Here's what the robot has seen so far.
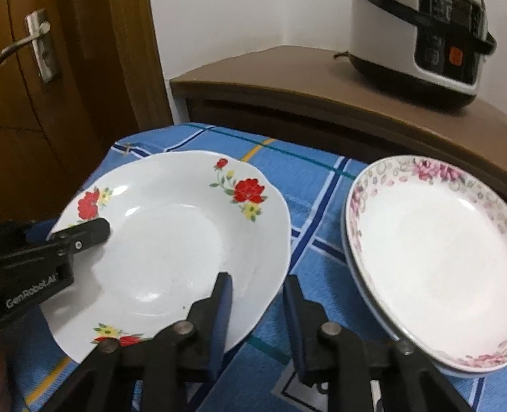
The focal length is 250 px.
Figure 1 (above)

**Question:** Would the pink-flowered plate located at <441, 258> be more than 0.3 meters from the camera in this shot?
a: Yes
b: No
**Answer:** b: No

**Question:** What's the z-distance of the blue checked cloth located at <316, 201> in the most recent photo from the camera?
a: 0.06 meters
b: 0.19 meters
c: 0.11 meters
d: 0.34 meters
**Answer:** b: 0.19 meters

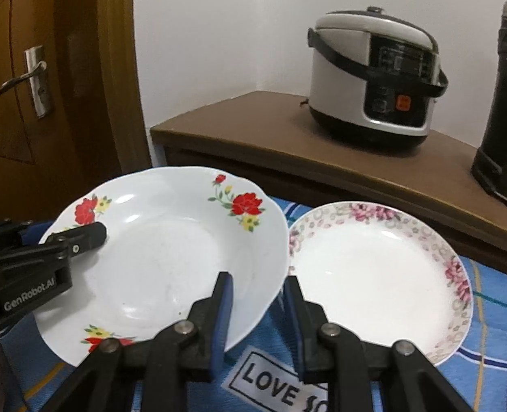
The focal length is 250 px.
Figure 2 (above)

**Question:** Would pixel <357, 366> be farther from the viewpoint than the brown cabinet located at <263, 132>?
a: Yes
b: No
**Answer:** b: No

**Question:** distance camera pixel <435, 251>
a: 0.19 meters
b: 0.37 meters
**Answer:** a: 0.19 meters

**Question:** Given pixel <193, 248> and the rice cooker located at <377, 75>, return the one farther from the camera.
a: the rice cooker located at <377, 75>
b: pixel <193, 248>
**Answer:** a: the rice cooker located at <377, 75>

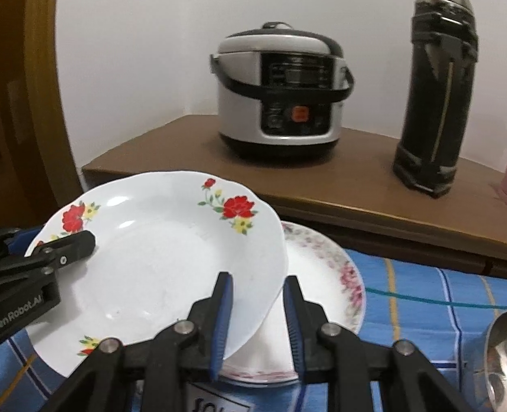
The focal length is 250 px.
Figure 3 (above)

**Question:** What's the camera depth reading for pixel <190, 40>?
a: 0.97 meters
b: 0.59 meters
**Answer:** b: 0.59 meters

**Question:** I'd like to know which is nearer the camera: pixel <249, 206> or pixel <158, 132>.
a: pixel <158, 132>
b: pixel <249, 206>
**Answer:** b: pixel <249, 206>

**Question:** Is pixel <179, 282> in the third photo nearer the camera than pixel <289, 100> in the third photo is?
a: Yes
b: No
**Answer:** a: Yes

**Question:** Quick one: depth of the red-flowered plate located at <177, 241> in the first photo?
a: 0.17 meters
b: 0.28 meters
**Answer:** a: 0.17 meters

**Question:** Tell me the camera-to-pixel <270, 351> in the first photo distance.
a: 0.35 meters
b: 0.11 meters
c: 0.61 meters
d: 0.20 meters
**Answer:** b: 0.11 meters

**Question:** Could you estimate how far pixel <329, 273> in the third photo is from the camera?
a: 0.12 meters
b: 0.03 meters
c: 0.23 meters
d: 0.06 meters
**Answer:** c: 0.23 meters

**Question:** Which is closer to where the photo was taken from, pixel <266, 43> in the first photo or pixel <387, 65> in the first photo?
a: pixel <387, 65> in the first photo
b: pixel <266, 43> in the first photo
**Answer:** a: pixel <387, 65> in the first photo

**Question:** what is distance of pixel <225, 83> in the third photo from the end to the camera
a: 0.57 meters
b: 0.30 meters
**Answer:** b: 0.30 meters

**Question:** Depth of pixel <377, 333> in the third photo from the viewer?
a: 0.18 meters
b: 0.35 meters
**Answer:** a: 0.18 meters

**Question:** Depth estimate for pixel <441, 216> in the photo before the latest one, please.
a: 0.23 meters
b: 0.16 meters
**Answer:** a: 0.23 meters

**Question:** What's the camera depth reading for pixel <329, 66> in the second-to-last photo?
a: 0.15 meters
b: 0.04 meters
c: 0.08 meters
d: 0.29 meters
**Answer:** d: 0.29 meters

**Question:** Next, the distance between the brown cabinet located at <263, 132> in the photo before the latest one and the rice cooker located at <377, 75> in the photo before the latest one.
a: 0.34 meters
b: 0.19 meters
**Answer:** b: 0.19 meters

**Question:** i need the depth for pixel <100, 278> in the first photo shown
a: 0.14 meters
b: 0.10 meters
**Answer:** a: 0.14 meters

